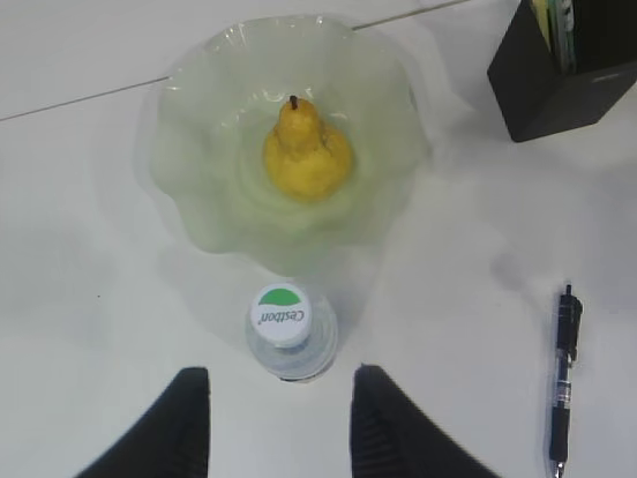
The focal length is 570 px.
The estimated width of the yellow pear is 7.2 centimetres.
Of the black pen holder and the wavy pale-green plate, the camera is farther from the wavy pale-green plate.
The estimated depth of the yellow pear from the camera is 43.0 centimetres.
